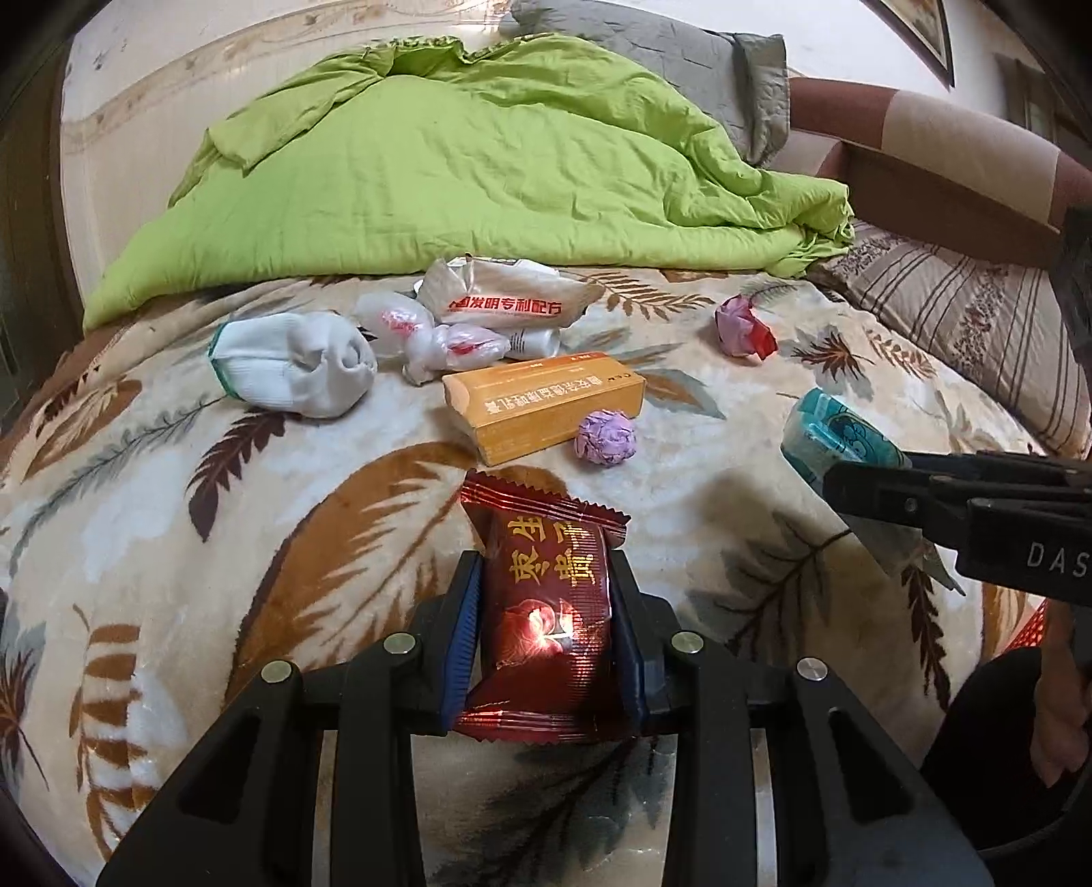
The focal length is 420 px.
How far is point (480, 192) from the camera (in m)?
0.475
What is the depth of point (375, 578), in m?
0.145
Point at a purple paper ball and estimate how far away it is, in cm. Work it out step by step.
Location: (606, 439)
Edges: (576, 434), (636, 442)
Size in pixels = sqrt((636 - 576)**2 + (442 - 434)**2) = 61 px
Real size ~ 2.9 cm
Distance from the camera = focal length * real size / size in pixels = 420 * 2.9 / 61 = 20.0 cm
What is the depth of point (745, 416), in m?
0.252
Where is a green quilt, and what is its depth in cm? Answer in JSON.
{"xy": [478, 178], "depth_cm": 47.6}
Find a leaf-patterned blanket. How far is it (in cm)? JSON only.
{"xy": [205, 546], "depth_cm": 13.6}
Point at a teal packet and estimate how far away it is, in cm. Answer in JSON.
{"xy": [830, 434], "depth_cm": 13.3}
